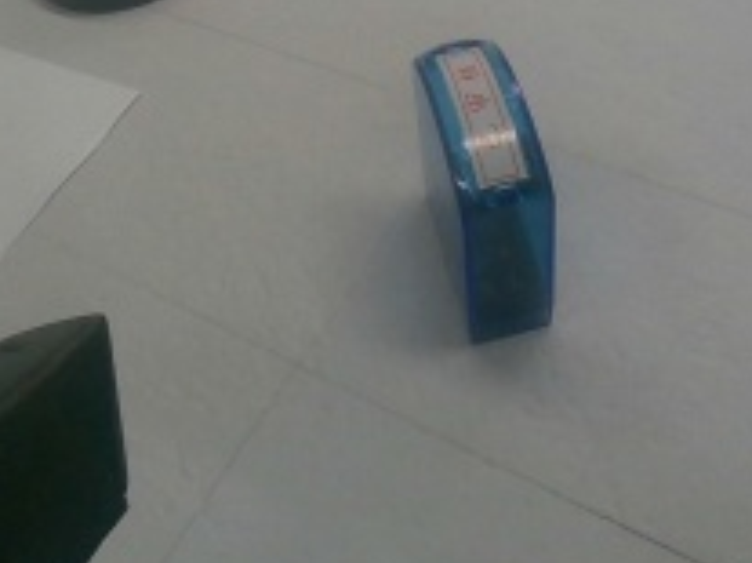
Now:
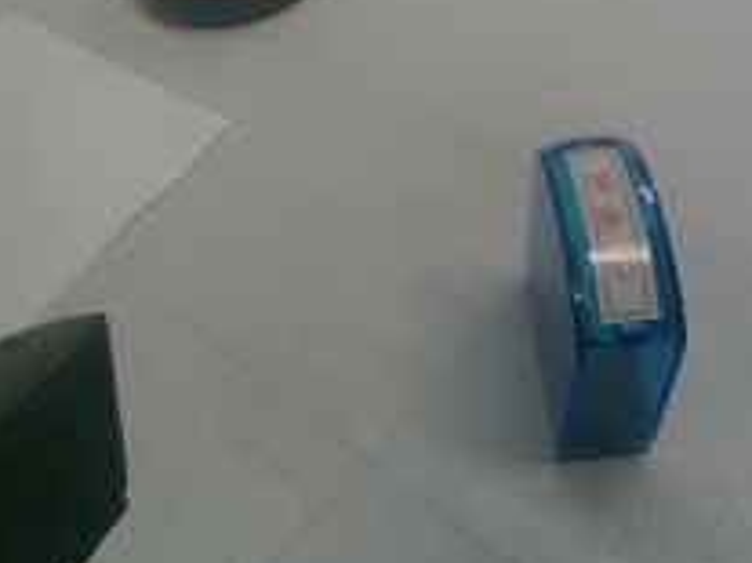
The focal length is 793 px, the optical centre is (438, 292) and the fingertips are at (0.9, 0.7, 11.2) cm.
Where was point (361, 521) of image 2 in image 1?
[301, 419]
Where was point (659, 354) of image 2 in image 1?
[535, 212]
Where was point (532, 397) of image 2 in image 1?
[444, 294]
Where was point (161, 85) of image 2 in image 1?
[68, 68]
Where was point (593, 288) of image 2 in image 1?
[471, 168]
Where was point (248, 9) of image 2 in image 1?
out of view
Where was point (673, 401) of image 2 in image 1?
[562, 268]
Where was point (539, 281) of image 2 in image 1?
[435, 189]
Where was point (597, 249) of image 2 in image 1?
[469, 134]
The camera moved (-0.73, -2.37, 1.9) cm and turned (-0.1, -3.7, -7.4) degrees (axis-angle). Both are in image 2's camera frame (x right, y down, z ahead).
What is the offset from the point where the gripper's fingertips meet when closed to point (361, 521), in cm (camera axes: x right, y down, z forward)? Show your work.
Same point in image 1: (301, 419)
Lens distortion: small
Corrected for the turn = (301, 419) rotated by (0.1, 3.7, 7.4) degrees = (338, 401)
Shift in y = 401 - 521 = -120 px
Pixels from centre = 401 - 292 = 109 px
Depth = (focal length * move down - pixels from centre * move ahead) / shift = (793 * (-2.37) - 109 * 1.9) / (-120) = (-1879.41 - 207.1) / (-120) = -2086.51 / (-120) = 17.4 cm
Right of the camera = (x - centre x) * depth / focal length = (361 - 438) * 17.4 / 793 = -1.7 cm
Down from the camera = (y - centre y) * depth / focal length = (521 - 292) * 17.4 / 793 = 5.0 cm
From the fingertips = (right, down, depth) - fingertips = (-1.7, 5.0, 17.4) - (0.9, 0.7, 11.2) = (-2.6, 4.3, 6.2) cm
Is that point where the fingertips would close? no
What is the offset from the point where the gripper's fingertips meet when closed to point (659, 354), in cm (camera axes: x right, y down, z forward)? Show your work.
Same point in image 1: (535, 212)
Lens distortion: small
Corrected for the turn = (535, 212) rotated by (0.1, 3.7, 7.4) degrees = (597, 226)
Shift in y = 226 - 354 = -128 px
Pixels from centre = 226 - 292 = -66 px
Depth = (focal length * move down - pixels from centre * move ahead) / shift = (793 * (-2.37) - (-66) * 1.9) / (-128) = (-1879.41 - (-125.4)) / (-128) = -1754.01 / (-128) = 13.7 cm
Right of the camera = (x - centre x) * depth / focal length = (659 - 438) * 13.7 / 793 = 3.8 cm
Down from the camera = (y - centre y) * depth / focal length = (354 - 292) * 13.7 / 793 = 1.1 cm
From the fingertips = (right, down, depth) - fingertips = (3.8, 1.1, 13.7) - (0.9, 0.7, 11.2) = (2.9, 0.4, 2.5) cm
Is that point where the fingertips would close? no
